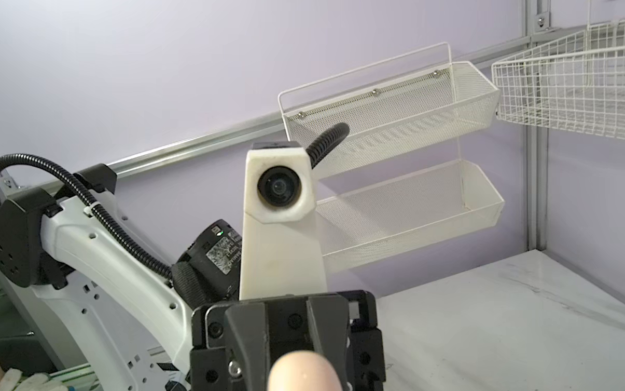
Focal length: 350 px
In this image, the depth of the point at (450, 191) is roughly 711 mm.
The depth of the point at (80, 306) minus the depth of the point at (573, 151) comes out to -300 mm.
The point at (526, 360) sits 521 mm from the camera.
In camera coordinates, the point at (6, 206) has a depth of 309 mm.
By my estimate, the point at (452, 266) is 790 mm from the camera.
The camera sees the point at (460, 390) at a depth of 500 mm.
